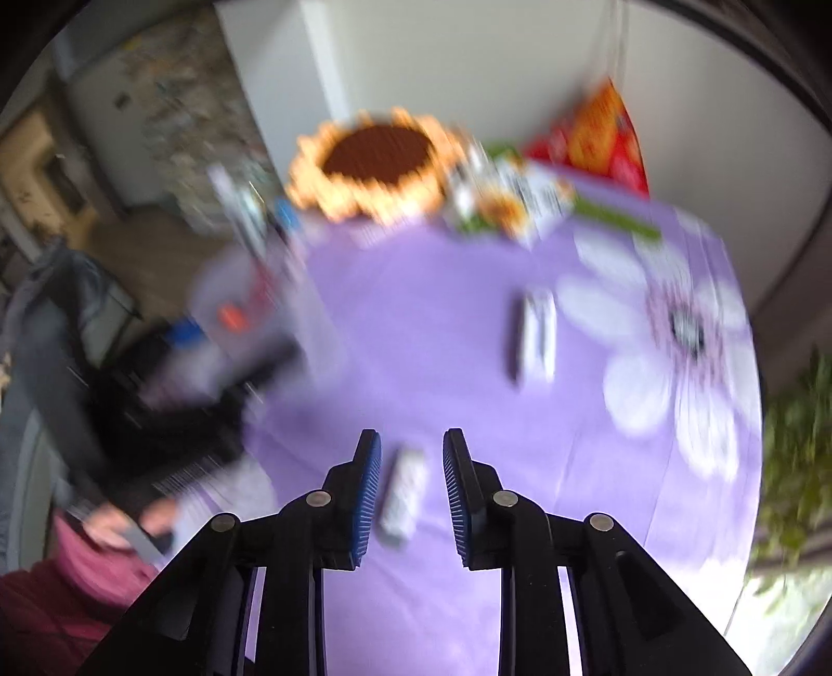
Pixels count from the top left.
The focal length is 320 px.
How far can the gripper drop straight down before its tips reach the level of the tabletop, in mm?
Approximately 73mm
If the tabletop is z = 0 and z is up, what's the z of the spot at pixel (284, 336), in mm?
Approximately 72mm
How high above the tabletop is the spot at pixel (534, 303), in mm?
Approximately 17mm
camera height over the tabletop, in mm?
Approximately 203mm
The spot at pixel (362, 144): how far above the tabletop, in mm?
Approximately 67mm
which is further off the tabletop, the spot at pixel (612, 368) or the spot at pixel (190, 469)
The spot at pixel (190, 469)
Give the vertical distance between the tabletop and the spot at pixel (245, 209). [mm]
Approximately 122mm
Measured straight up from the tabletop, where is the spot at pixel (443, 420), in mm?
Approximately 0mm
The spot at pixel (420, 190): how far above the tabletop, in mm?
Approximately 29mm
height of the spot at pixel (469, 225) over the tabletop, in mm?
Approximately 25mm
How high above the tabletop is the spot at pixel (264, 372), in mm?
Approximately 74mm
